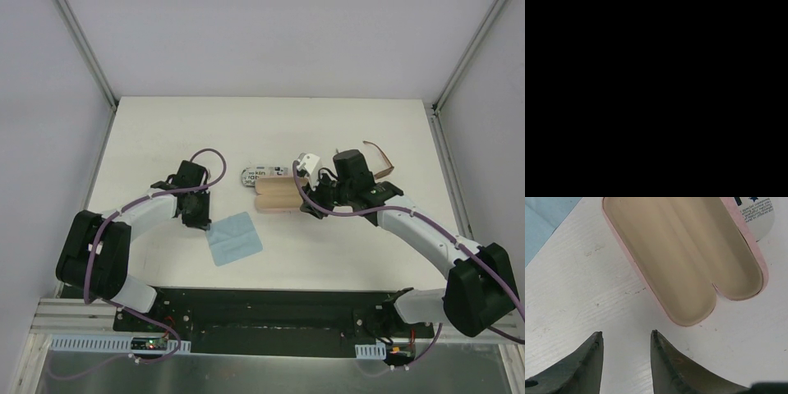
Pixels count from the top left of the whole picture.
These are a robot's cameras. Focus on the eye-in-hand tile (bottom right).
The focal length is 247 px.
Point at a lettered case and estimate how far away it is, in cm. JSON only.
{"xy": [746, 197], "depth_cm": 22.7}
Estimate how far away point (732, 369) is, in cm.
26.4
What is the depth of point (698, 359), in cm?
26.5
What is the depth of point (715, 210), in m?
0.218
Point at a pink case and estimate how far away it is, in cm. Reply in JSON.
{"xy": [683, 248], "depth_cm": 26.5}
